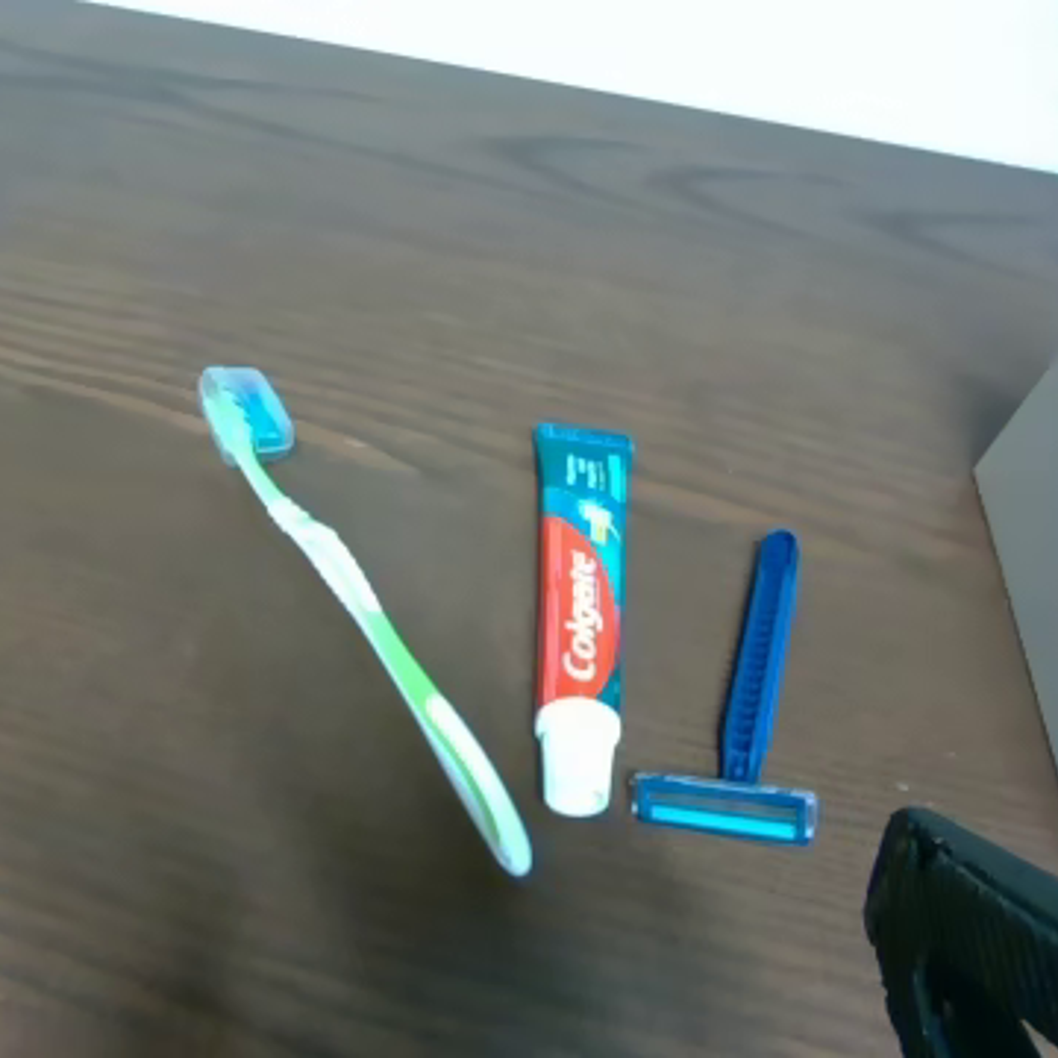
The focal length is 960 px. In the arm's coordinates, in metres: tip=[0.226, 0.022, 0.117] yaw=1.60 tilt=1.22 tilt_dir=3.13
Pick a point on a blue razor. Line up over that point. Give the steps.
Blue razor: at (750, 683)
Spot straight below the gripper: below the image
Gap right in the image ≈ 0.115 m
Gap up in the image ≈ 0.114 m
Image right, in the arm's axes = (cos(yaw), sin(yaw)) = (cos(1.60), sin(1.60)) = (-0.029, 1.000)
Image up, in the arm's axes = (-sin(yaw), cos(yaw)) = (-1.000, -0.029)
Move = gap right × image right + gap up × image up = 0.115 × (-0.029, 1.000) + 0.114 × (-1.000, -0.029) = (-0.117, 0.112) m
New position = tip + move = (0.226, 0.022) + (-0.117, 0.112) = (0.109, 0.134) m
Length of the move = √((-0.117)² + 0.112²) = 0.162 m
Lined up already (within 0.02 m)? 0.162 ≥ 0.02, so no
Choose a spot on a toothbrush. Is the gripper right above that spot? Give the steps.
Toothbrush: at (365, 621)
Spot straight below the gripper: below the image
Gap right in the image ≈ 0.007 m
Gap up in the image ≈ 0.128 m
Image right, in the arm's axes = (cos(yaw), sin(yaw)) = (cos(1.60), sin(1.60)) = (-0.029, 1.000)
Image up, in the arm's axes = (-sin(yaw), cos(yaw)) = (-1.000, -0.029)
Move = gap right × image right + gap up × image up = 0.007 × (-0.029, 1.000) + 0.128 × (-1.000, -0.029) = (-0.128, 0.003) m
New position = tip + move = (0.226, 0.022) + (-0.128, 0.003) = (0.098, 0.025) m
Length of the move = √((-0.128)² + 0.003²) = 0.128 m
Lined up (within 0.02 m)? 0.128 ≥ 0.02, so no
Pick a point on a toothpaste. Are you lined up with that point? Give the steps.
Toothpaste: at (583, 615)
Spot straight below the gripper: below the image
Gap right in the image ≈ 0.065 m
Gap up in the image ≈ 0.123 m
Image right, in the arm's axes = (cos(yaw), sin(yaw)) = (cos(1.60), sin(1.60)) = (-0.029, 1.000)
Image up, in the arm's axes = (-sin(yaw), cos(yaw)) = (-1.000, -0.029)
Move = gap right × image right + gap up × image up = 0.065 × (-0.029, 1.000) + 0.123 × (-1.000, -0.029) = (-0.125, 0.061) m
New position = tip + move = (0.226, 0.022) + (-0.125, 0.061) = (0.101, 0.083) m
Length of the move = √((-0.125)² + 0.061²) = 0.139 m
Lined up (within 0.02 m)? 0.139 ≥ 0.02, so no
